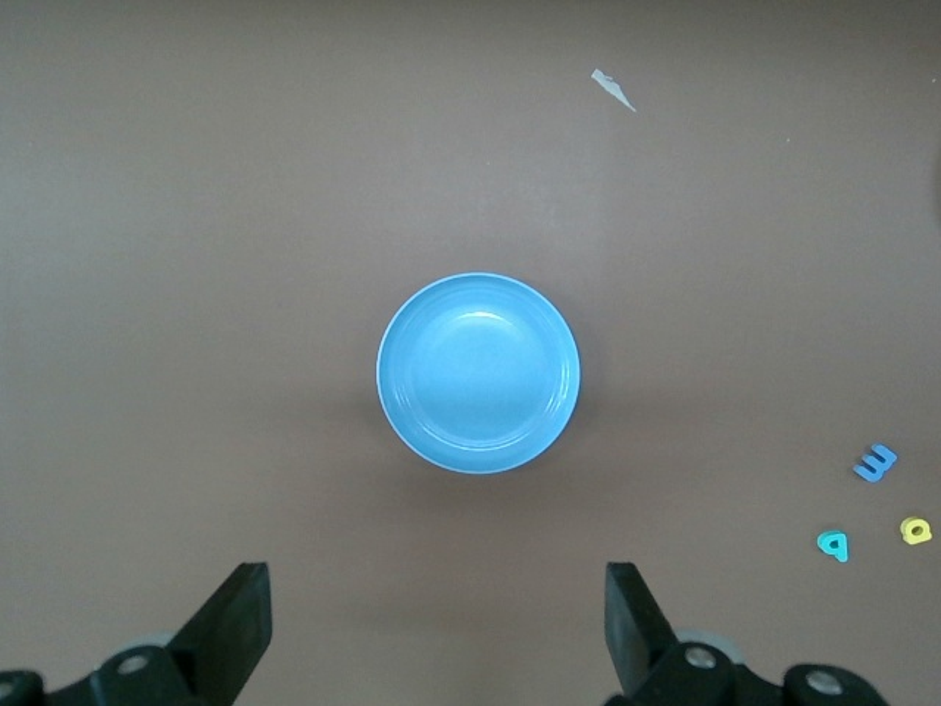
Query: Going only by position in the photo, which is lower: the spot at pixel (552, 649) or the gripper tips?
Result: the spot at pixel (552, 649)
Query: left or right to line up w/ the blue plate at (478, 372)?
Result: right
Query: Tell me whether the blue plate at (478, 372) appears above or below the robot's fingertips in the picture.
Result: above
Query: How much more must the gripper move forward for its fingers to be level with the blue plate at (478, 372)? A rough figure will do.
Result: 41 centimeters
